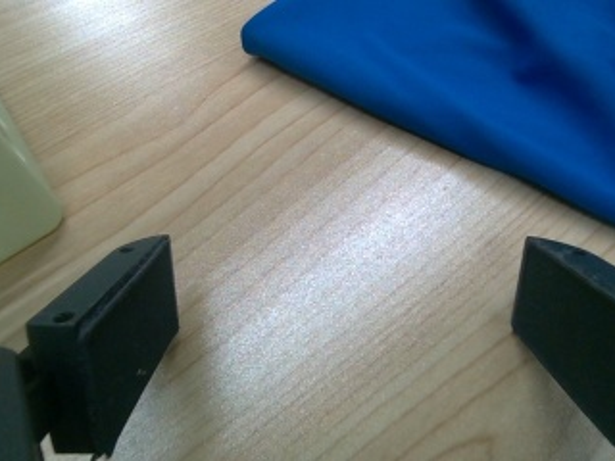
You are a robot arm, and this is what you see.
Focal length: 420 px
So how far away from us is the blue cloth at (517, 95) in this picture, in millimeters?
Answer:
134 millimeters
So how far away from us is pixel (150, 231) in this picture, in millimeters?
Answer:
117 millimeters
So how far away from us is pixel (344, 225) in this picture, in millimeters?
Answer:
116 millimeters
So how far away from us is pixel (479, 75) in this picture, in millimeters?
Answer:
139 millimeters
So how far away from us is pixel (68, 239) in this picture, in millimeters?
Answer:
116 millimeters
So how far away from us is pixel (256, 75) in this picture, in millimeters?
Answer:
145 millimeters
